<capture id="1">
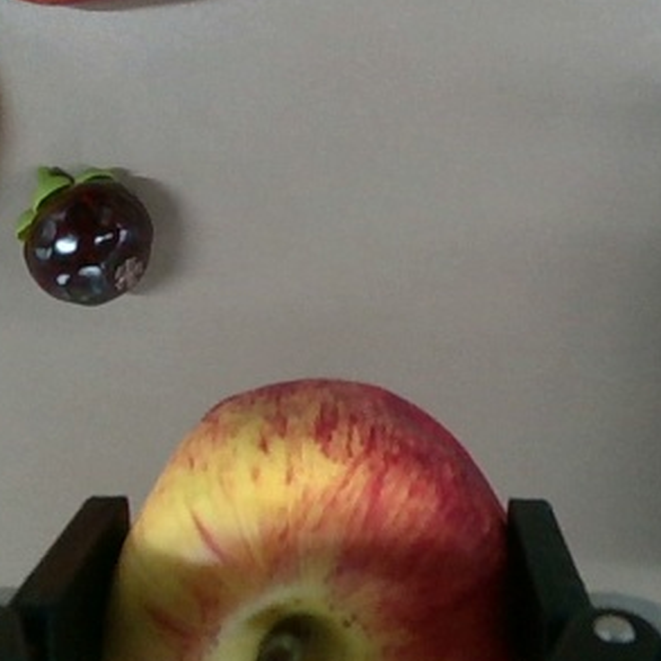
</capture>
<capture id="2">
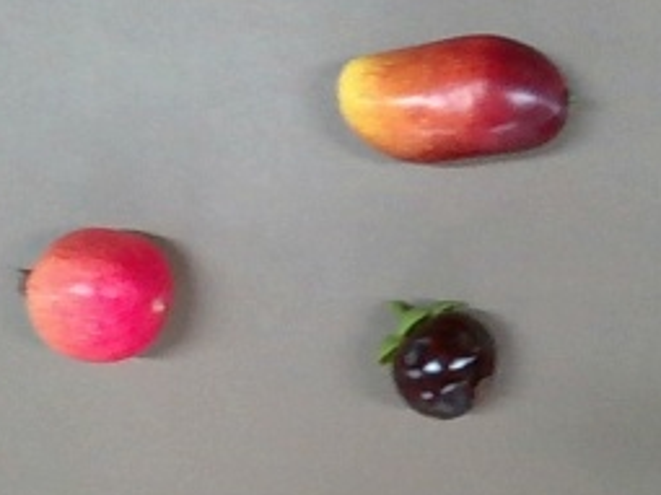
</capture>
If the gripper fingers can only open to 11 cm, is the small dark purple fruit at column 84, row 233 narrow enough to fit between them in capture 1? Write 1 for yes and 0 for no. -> 1
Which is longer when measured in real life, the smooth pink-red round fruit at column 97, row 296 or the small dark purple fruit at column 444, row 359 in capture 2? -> smooth pink-red round fruit
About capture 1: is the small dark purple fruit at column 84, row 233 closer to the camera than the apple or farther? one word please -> farther
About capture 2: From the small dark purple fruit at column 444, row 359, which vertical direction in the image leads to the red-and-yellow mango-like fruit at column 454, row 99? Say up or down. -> up
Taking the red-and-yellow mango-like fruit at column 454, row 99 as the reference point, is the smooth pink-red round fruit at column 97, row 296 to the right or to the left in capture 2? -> left
